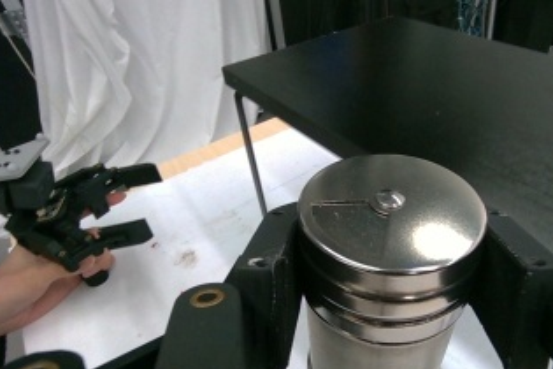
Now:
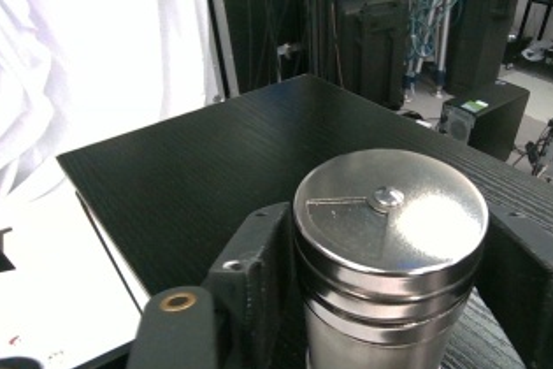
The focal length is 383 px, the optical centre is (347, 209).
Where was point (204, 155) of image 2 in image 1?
[330, 64]
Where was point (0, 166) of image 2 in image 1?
[88, 149]
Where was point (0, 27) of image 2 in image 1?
[91, 24]
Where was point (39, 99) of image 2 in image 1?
[120, 87]
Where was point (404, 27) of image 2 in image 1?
[451, 9]
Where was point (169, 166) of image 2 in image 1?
[307, 71]
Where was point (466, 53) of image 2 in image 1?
[513, 34]
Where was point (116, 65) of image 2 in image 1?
[183, 55]
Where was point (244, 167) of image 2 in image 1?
[364, 70]
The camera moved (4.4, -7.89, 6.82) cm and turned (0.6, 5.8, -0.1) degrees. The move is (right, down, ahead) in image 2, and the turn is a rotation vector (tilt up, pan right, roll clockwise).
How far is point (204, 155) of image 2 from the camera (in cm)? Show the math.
Match in image 1: (330, 64)
Lens distortion: small
Without the rotation = (330, 64) rotated by (-0.6, -5.8, 0.1) degrees = (291, 67)
Shift in y = 67 − 155 = -88 px
Pixels from centre = 67 − 209 = -142 px
Depth = (focal length × move down − pixels from centre × move ahead) ÷ shift = (383 × (-7.89) − (-142) × 6.82) ÷ (-88) = (-3021.87 − (-968.44)) ÷ (-88) = -2053.43 ÷ (-88) = 23.3 cm
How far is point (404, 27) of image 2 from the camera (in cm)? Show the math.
Match in image 1: (451, 9)
Lens distortion: small
Without the rotation = (451, 9) rotated by (-0.6, -5.8, 0.1) degrees = (410, 19)
Shift in y = 19 − 27 = -8 px, too small to triangulate
Depth ≈ 192.6 cm
